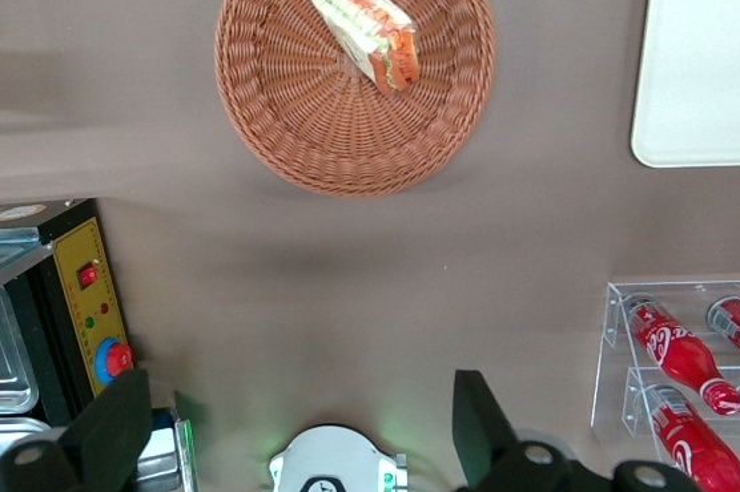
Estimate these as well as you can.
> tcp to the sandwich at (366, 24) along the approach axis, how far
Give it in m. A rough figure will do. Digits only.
0.33
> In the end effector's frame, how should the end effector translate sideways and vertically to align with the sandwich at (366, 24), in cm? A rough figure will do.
3 to the right / 17 up
